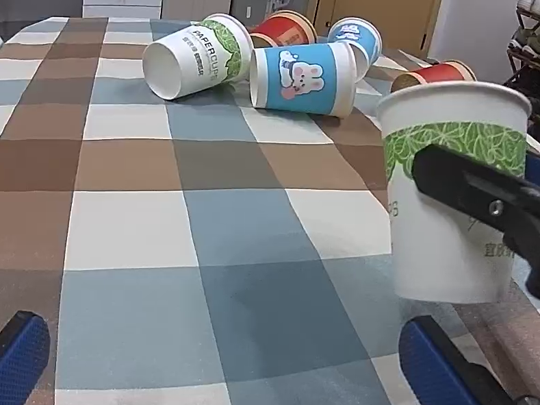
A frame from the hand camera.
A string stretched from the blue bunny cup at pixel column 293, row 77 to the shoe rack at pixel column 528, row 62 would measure 76.5 in.
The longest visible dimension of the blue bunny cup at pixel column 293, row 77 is 3.6 in.
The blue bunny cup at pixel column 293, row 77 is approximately 2.4 in in width.
